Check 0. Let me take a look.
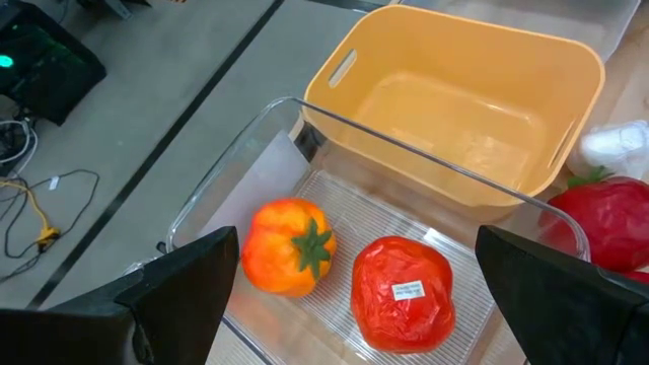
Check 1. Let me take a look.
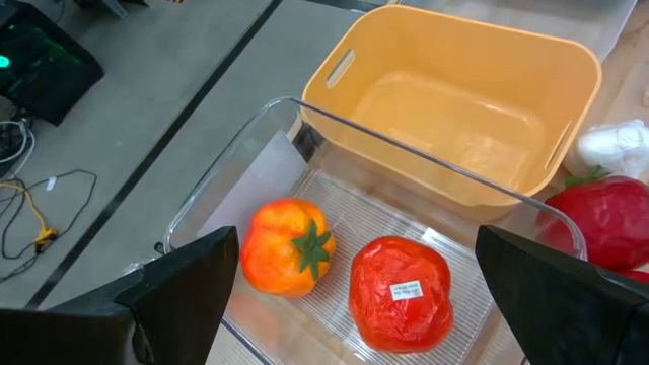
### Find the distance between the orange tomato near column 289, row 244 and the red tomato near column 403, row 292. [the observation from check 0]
~0.088m.

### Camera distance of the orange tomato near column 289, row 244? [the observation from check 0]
~0.247m.

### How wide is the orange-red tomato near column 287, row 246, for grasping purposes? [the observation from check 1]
~0.069m.

